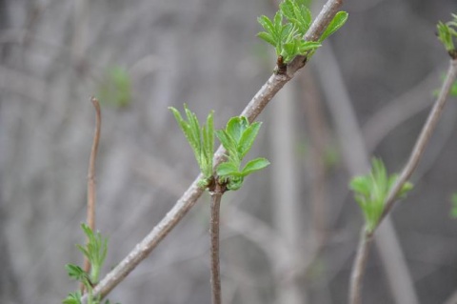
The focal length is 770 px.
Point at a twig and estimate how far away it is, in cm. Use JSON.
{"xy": [92, 179], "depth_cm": 44.9}
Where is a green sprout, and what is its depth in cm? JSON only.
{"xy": [199, 140], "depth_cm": 35.9}
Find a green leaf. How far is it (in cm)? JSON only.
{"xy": [375, 192], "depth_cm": 46.0}
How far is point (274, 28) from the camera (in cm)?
36.5
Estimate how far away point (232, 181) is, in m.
0.354
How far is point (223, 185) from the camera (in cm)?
35.6
